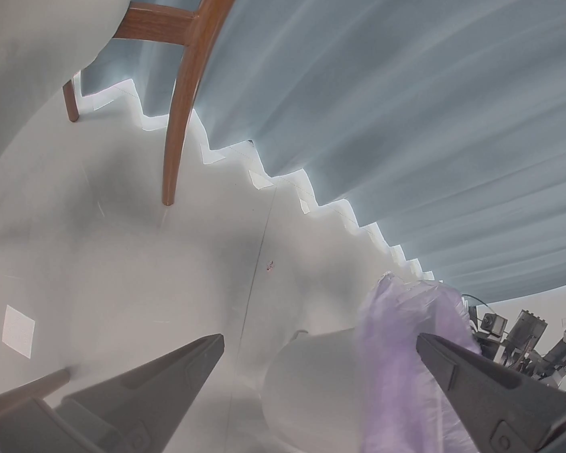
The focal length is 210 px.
Checking: how far is point (446, 98) from my camera right now, in cm? Roughly is fine. Spell it out.
thirty-three centimetres
Checking: how far is point (416, 65) from my camera right now, in cm? Roughly is fine. Spell it out.
twenty-eight centimetres
Checking: how far is point (456, 162) from my camera right now, in cm? Roughly is fine. Spell it out.
forty-seven centimetres
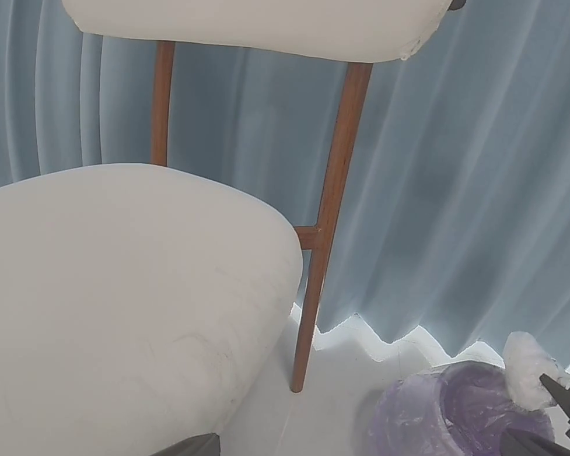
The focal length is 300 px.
Checking: how far is point (523, 423) from my camera right now, in cm? Roughly is fine. Spell it out.
thirty-four centimetres
Checking: how far is point (156, 85) from my camera right now, in cm? Roughly is fine. Spell it out.
forty-five centimetres
Checking: how far is point (238, 329) from my camera right now, in cm? Roughly is fine. Spell it out.
nineteen centimetres
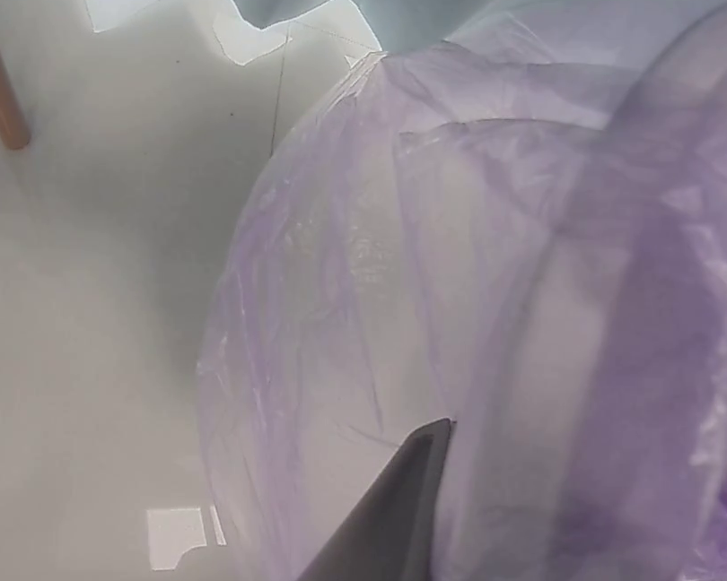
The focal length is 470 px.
Checking: how far is point (224, 576) from my camera right now, in cm? Roughly is fine. Spell it out.
forty-two centimetres
Checking: how far is point (69, 372) from my camera right now, in cm? Roughly is fine. Spell it out.
forty centimetres
Checking: how far is point (54, 81) from my camera right now, in cm? Roughly is fine. Spell it out.
forty-three centimetres
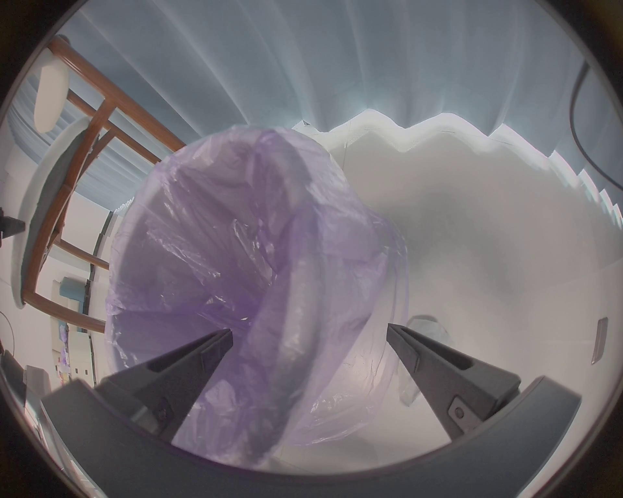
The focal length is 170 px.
Checking: how far is point (250, 120) from my camera right now, in cm? Roughly is fine. Spell it out.
thirty-six centimetres
Checking: how far is point (406, 211) from my camera right now, in cm? Roughly is fine. Spell it out.
twenty-eight centimetres
Checking: how far is point (218, 120) from my camera right now, in cm? Roughly is fine. Spell it out.
forty-two centimetres
